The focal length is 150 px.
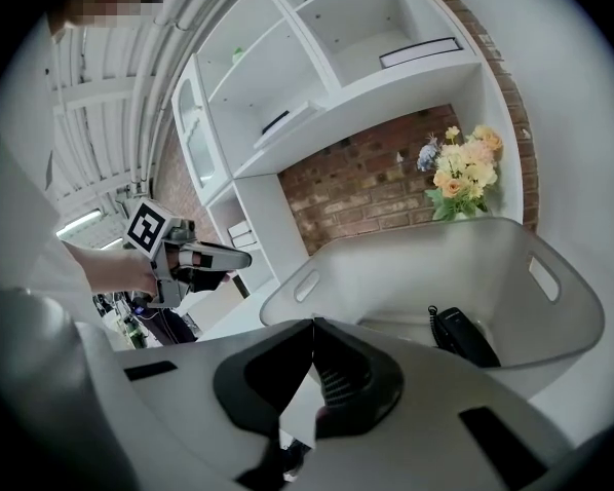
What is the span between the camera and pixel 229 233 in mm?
715

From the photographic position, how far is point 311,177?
65.6cm

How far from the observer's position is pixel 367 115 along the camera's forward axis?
0.310 metres

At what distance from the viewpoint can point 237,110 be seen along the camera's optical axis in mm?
487

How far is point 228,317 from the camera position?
65.6 centimetres

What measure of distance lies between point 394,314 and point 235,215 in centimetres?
78.7

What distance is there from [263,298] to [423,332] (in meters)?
0.632

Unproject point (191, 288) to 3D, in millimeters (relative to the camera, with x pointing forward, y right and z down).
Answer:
(229, -198, 73)

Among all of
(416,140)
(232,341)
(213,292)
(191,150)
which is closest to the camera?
(232,341)

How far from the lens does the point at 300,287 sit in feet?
0.914

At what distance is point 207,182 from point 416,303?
2.607ft

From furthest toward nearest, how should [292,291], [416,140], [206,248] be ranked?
[416,140], [292,291], [206,248]

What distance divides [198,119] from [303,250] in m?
0.712

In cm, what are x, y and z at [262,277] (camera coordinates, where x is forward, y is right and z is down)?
(83.1, -24.5, 17.8)

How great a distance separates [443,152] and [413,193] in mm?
258

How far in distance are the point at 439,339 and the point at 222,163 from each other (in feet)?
2.456

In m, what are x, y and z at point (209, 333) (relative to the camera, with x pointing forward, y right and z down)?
(0.590, -0.441, 0.396)

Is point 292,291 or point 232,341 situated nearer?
point 232,341

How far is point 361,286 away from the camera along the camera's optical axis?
36.1 centimetres

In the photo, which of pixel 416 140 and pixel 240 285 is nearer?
pixel 416 140

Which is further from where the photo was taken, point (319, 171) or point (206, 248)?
point (319, 171)

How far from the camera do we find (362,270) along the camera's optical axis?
34.4 cm

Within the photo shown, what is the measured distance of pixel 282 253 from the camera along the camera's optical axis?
0.626m
